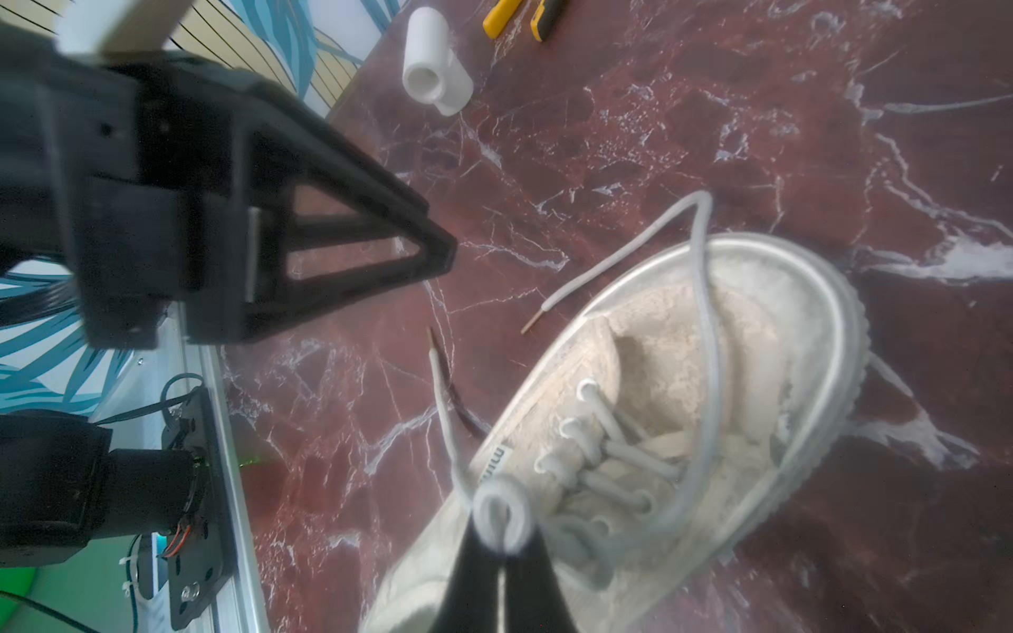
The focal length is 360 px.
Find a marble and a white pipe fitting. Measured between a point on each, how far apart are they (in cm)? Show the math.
Marble: at (831, 111), depth ≈ 16.9 cm
White pipe fitting: at (438, 82), depth ≈ 28.2 cm
Difference across the image ≈ 22.1 cm
Depth difference = 28.2 − 16.9 = 11.3 cm
Total distance = √(difference across the image² + depth difference²) = √(22.1² + 11.3²) = 24.8 cm
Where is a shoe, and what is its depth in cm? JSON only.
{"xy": [680, 407], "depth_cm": 13.3}
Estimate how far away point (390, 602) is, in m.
0.134
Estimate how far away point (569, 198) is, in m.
0.229
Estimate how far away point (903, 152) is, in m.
0.150
